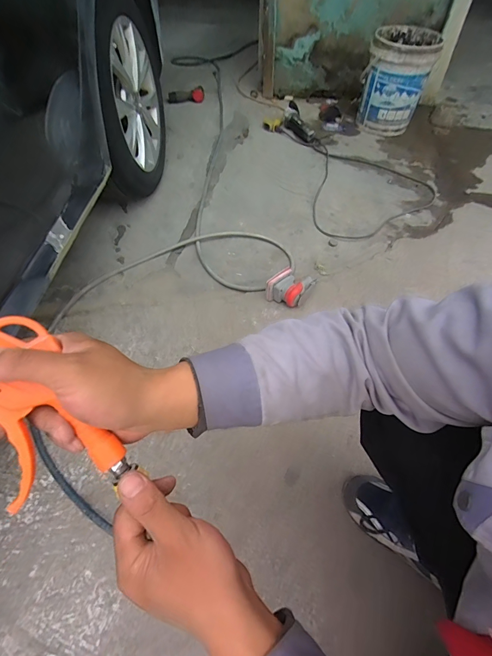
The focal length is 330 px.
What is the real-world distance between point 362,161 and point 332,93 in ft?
2.265

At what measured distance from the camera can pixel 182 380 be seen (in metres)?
0.266

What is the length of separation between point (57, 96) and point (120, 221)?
57.6 centimetres

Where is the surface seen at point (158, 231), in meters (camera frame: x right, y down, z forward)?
(-0.330, -0.363, 1.235)

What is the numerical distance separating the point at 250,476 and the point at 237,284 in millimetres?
582

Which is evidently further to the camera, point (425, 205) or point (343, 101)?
point (343, 101)

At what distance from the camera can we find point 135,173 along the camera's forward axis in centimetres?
114.5

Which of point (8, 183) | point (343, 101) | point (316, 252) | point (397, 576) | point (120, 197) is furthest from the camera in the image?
point (343, 101)

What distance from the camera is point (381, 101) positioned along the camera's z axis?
149.4 centimetres

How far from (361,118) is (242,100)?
0.699m

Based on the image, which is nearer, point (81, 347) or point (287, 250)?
point (81, 347)

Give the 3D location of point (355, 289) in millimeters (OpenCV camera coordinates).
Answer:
(336, -120, 1006)

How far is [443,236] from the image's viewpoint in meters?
1.163

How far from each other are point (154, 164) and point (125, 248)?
15.76 inches

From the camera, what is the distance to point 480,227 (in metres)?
1.195

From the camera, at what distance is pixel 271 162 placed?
4.802 feet

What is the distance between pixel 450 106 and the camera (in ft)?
5.612

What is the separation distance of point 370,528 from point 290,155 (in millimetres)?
1470

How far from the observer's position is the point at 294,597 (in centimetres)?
56.1

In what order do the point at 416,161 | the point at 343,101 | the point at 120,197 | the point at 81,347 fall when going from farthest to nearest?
the point at 343,101
the point at 416,161
the point at 120,197
the point at 81,347

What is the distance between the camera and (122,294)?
1.020 meters

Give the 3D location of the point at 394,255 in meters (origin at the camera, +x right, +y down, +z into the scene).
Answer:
(0.501, -0.245, 1.101)

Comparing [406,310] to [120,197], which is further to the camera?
[120,197]
